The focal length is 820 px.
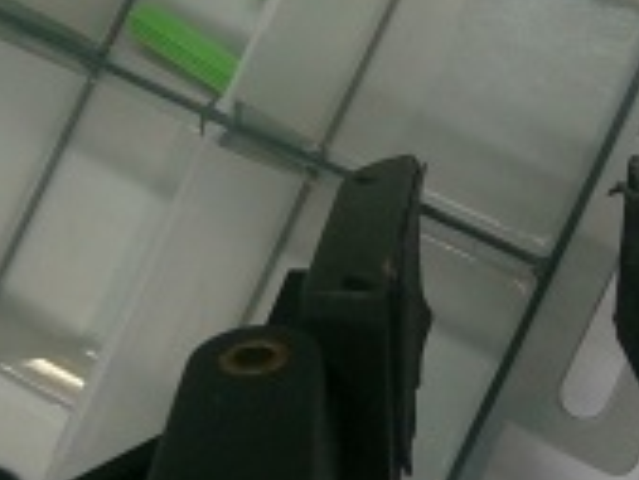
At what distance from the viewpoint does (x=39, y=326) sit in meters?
0.166

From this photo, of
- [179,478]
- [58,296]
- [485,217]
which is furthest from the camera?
[58,296]

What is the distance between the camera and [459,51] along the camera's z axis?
5.68 inches

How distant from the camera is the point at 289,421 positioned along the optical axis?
65mm

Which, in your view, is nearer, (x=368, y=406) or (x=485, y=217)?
(x=368, y=406)

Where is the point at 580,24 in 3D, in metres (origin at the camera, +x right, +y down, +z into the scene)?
(0.046, -0.038, 0.138)

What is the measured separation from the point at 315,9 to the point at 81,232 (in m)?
0.068

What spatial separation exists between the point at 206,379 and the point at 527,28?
9.7 cm

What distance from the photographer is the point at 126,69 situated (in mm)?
159

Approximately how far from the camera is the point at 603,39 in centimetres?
13.7

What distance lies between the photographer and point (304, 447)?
6.2 cm

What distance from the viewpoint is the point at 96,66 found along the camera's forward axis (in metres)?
0.157

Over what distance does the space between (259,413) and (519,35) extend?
99 mm

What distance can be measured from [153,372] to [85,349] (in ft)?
0.120

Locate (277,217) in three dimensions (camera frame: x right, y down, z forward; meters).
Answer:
(-0.007, -0.004, 0.147)

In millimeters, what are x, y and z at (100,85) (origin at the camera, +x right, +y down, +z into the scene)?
(-41, -30, 164)

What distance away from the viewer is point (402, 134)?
0.146 m

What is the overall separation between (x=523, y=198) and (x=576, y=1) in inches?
1.43

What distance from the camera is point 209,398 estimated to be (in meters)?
0.069

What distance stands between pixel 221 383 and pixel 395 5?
9.7 cm

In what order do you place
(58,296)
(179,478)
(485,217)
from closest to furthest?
1. (179,478)
2. (485,217)
3. (58,296)

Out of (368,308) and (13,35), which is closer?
(368,308)

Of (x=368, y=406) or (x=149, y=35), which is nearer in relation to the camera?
(x=368, y=406)
